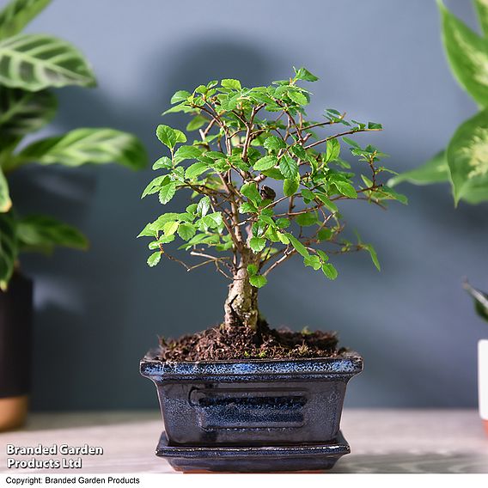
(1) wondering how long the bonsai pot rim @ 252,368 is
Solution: 14.8 centimetres
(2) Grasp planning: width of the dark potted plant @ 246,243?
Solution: 15.3 centimetres
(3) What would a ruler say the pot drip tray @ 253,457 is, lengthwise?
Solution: 13.0 centimetres
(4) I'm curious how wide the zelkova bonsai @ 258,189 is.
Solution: 15.9 centimetres
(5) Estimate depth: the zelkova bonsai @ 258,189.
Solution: 68.8 centimetres
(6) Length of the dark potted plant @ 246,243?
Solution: 26.1 centimetres
